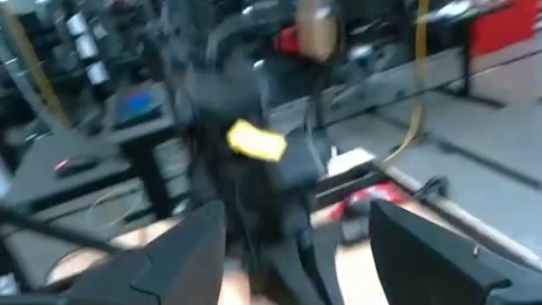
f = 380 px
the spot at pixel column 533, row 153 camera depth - 234.7 centimetres.
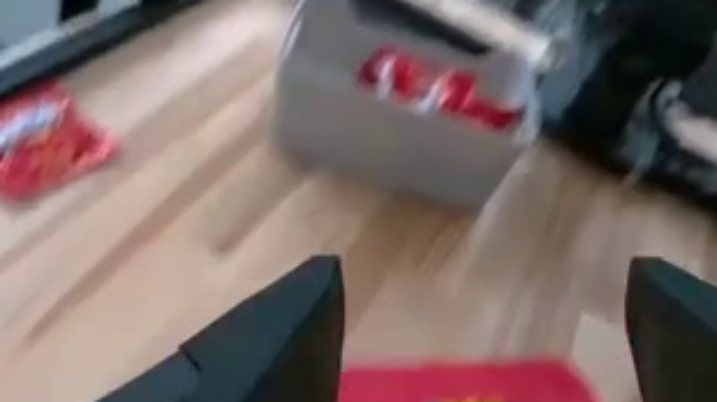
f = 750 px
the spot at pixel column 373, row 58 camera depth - 60.1 centimetres.
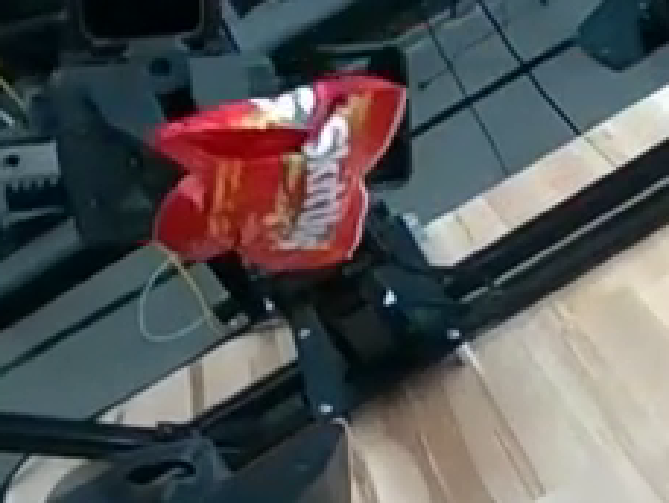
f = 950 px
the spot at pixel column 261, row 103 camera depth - 25.1 centimetres.
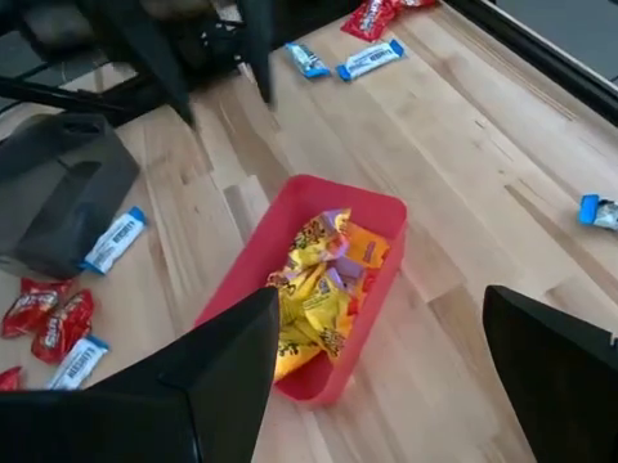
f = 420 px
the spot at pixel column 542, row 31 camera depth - 172.3 centimetres.
